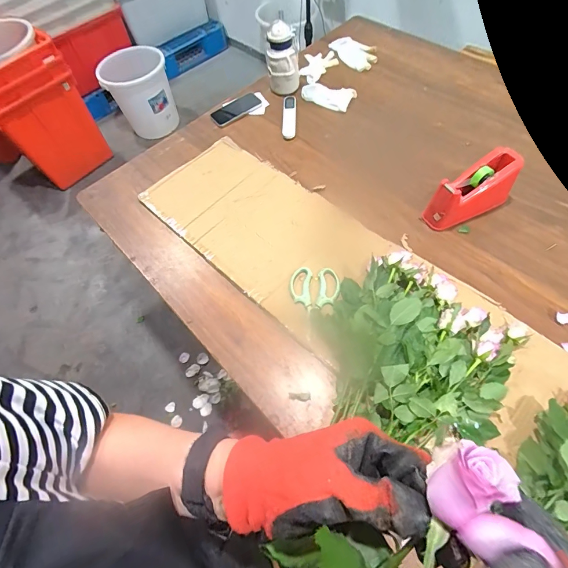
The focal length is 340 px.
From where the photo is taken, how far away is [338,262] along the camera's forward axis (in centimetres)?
73.6

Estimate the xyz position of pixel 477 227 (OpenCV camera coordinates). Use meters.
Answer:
(0.452, -0.132, 0.796)

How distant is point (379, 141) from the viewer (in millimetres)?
1001

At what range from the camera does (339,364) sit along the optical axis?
0.626 metres

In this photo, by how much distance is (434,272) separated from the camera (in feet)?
2.239

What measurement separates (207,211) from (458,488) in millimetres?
792

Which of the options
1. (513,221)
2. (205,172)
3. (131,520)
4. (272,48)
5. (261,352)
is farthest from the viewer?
(272,48)

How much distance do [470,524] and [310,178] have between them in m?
0.868

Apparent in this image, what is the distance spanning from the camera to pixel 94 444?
0.303 m

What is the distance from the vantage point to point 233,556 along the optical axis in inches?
12.70

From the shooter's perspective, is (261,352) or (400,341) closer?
(400,341)

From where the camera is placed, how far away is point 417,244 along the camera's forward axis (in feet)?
2.577

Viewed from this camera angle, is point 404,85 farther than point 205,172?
Yes

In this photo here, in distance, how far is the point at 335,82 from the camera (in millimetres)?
1225

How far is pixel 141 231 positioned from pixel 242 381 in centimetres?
46.6

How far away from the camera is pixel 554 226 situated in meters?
0.799

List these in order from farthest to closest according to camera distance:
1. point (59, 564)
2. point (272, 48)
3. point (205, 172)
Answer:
point (272, 48) → point (205, 172) → point (59, 564)

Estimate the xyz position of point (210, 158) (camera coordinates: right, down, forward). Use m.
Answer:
(-0.209, -0.358, 0.972)

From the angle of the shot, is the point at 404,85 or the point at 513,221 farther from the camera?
the point at 404,85

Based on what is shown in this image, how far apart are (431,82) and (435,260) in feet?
2.646

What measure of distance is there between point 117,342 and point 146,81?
5.301 feet

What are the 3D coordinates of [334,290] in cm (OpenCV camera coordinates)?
(10.5, 1.4, 70.3)

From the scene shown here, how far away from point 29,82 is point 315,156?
6.157 ft
